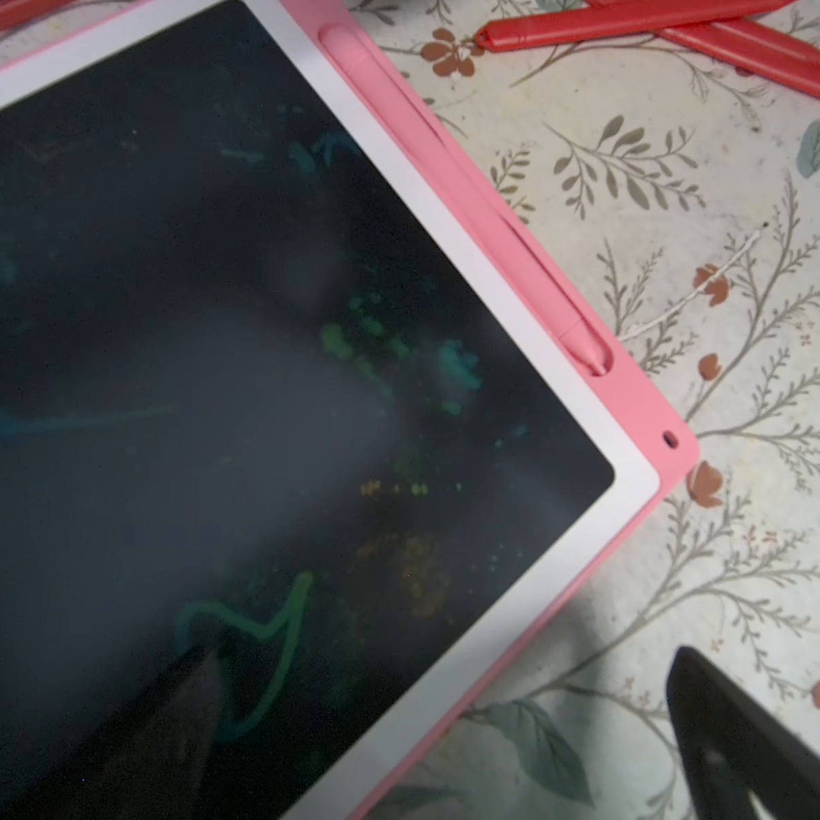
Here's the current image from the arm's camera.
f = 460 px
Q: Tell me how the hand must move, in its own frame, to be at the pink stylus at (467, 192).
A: right 0.008 meters, up 0.080 meters, forward 0.080 meters
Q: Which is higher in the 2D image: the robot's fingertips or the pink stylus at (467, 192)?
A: the pink stylus at (467, 192)
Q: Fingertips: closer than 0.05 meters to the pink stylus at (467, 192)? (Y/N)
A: N
